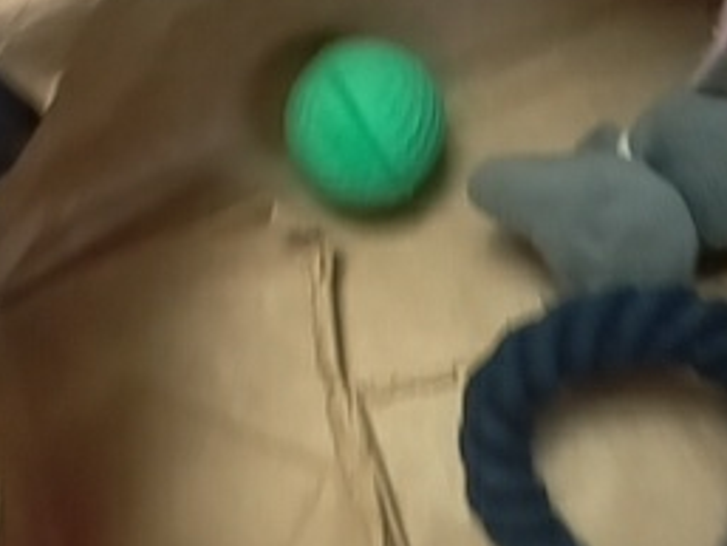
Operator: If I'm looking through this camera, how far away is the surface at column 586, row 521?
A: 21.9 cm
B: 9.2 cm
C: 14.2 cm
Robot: A: 21.9 cm
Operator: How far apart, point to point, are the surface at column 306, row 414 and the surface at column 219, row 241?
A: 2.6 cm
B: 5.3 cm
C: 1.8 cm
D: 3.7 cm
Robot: B: 5.3 cm
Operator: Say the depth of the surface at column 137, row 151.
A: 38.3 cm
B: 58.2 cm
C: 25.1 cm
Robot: C: 25.1 cm
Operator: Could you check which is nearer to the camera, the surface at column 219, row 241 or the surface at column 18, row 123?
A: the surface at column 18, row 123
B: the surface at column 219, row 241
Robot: A: the surface at column 18, row 123
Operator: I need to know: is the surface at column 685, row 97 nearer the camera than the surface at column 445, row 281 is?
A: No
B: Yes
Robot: B: Yes
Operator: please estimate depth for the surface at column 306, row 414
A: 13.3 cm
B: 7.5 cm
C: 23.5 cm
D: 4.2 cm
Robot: C: 23.5 cm
